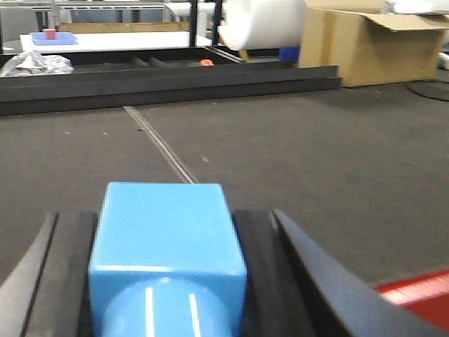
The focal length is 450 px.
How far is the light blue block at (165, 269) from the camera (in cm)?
8.5
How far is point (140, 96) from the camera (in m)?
1.254
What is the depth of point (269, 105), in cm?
126.1
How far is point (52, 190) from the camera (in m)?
0.810
